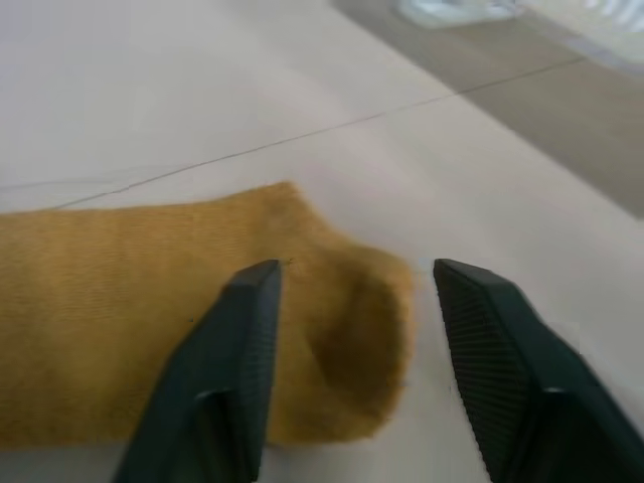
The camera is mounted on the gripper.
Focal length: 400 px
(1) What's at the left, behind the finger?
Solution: It's a soft, mustard-coloured piece of fabric that looks like a sock or folded cloth.
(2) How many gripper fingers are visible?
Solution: Two gripper fingers are visible.
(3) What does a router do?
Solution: It forwards data between networks.
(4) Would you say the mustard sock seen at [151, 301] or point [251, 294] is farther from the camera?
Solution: The mustard sock seen at [151, 301].
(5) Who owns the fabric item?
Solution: I can't tell from the photo who owns it.
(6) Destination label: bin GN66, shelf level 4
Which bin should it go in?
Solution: Bin GN66
